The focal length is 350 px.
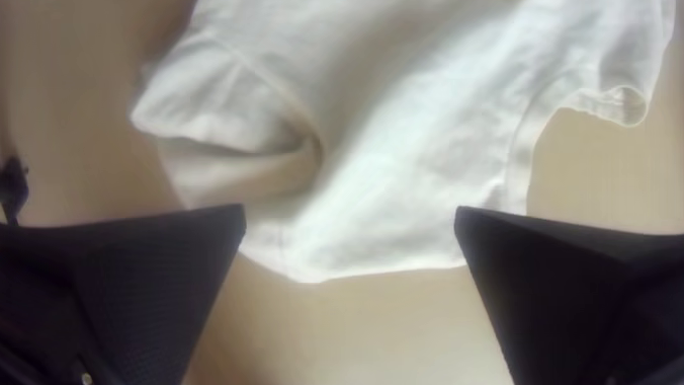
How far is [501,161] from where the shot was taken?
0.190m

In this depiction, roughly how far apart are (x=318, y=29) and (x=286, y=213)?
0.116m

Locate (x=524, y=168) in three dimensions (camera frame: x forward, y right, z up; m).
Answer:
(0.188, 0.109, 0.010)

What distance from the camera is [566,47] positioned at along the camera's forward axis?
187mm

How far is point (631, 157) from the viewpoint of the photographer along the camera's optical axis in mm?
198

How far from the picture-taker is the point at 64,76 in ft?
0.707

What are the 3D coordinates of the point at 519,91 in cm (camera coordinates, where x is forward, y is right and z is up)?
(18.5, 10.8, 5.7)

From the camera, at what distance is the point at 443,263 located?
20.3 centimetres

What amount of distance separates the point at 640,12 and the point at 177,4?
389 millimetres

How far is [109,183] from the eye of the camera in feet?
0.698

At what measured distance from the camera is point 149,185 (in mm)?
211

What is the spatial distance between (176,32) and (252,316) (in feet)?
0.660

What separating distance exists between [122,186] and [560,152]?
30.3 centimetres

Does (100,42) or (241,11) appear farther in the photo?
(100,42)

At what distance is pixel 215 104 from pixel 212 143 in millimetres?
25

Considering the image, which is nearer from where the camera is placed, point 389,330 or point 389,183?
point 389,183

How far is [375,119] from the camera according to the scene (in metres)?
0.174

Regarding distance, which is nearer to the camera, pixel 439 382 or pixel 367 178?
pixel 367 178

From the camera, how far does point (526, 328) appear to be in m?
0.072

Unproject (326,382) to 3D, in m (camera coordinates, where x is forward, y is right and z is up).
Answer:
(0.206, -0.011, -0.127)

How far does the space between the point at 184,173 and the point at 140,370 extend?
0.167m
